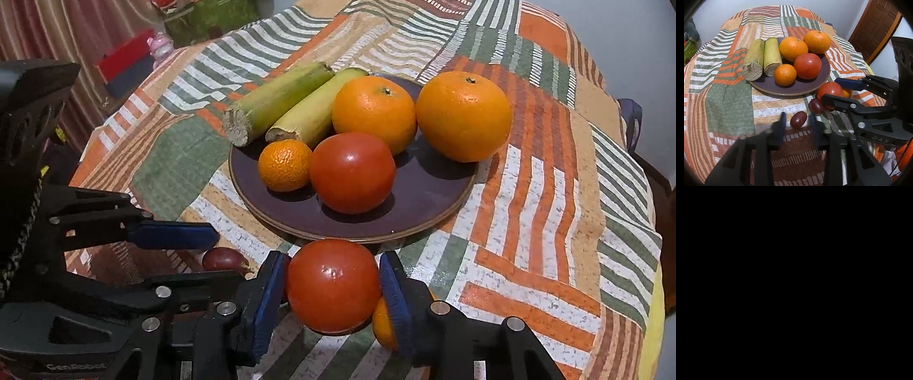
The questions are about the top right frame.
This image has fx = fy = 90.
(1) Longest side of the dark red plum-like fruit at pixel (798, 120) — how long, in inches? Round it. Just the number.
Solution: 1
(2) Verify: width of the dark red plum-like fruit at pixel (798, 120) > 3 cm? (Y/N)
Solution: N
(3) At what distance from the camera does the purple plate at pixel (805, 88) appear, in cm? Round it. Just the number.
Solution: 14
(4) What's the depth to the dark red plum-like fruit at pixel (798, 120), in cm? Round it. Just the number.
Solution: 11
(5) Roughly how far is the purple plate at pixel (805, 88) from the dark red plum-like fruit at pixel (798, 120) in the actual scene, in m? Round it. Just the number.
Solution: 0.05
